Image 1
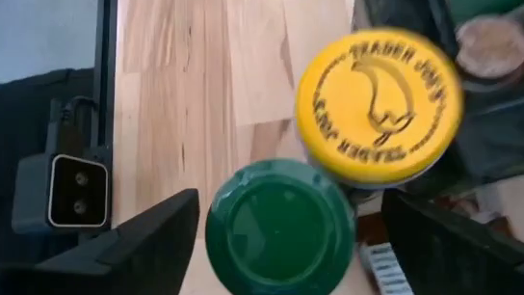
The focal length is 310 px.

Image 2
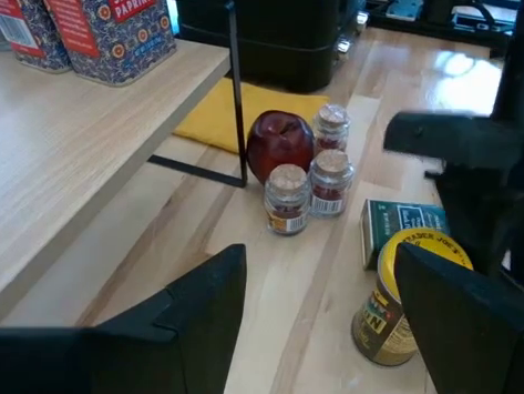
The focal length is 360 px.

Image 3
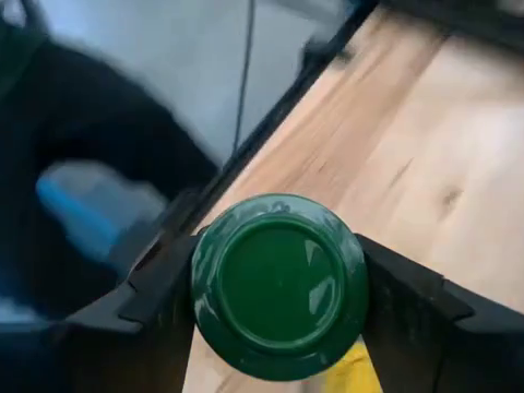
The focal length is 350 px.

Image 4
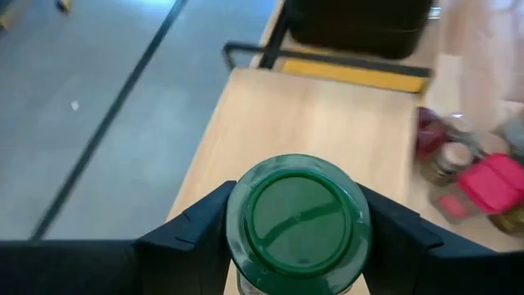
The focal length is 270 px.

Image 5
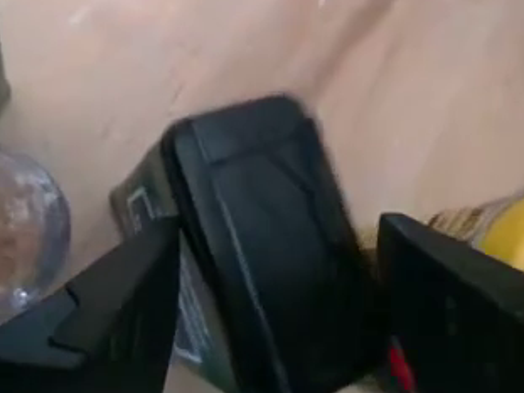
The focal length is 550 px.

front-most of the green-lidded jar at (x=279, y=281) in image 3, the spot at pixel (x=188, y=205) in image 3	the green-lidded jar at (x=279, y=281) in image 3
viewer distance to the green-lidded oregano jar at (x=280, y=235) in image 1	3.4 in
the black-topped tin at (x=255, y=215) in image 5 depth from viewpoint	3.8 in
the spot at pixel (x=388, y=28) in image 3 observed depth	17.3 in
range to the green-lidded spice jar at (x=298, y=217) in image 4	3.1 in
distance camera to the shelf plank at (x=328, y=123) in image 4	10.3 in
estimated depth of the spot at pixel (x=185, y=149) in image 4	53.2 in
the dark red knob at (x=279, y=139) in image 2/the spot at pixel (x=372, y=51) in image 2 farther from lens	the spot at pixel (x=372, y=51) in image 2
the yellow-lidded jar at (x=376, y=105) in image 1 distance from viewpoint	3.7 in
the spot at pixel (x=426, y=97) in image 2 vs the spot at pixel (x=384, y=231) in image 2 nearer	the spot at pixel (x=384, y=231) in image 2
